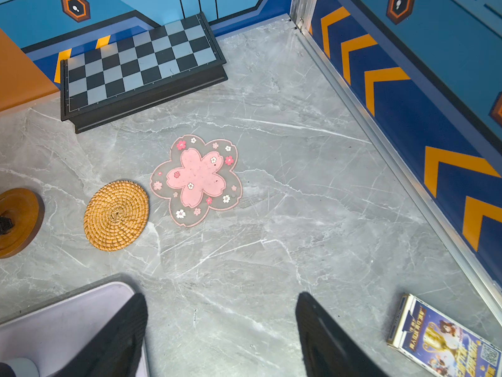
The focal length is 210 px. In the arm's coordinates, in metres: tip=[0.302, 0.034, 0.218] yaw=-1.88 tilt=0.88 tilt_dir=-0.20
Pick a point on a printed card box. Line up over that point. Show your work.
Printed card box: pixel (445, 343)
Where the gripper would land: (238, 287)
Offset right in the image ≈ 0.220 m
Offset up in the image ≈ -0.051 m
Image right, in the arm's axes = (cos(yaw), sin(yaw)) = (cos(-1.88), sin(-1.88)) = (-0.304, -0.953)
Image up, in the arm's axes = (-sin(yaw), cos(yaw)) = (0.953, -0.304)
Move = offset right × image right + offset up × image up = 0.220 × (-0.304, -0.953) + (-0.051) × (0.953, -0.304) = (-0.115, -0.194) m
Goal = tip + move = (0.302, 0.034) + (-0.115, -0.194) = (0.187, -0.160) m
Distance to move = √((-0.115)² + (-0.194)²) = 0.226 m
Lined up before the move (within 0.02 m)? 0.226 ≥ 0.02, so no
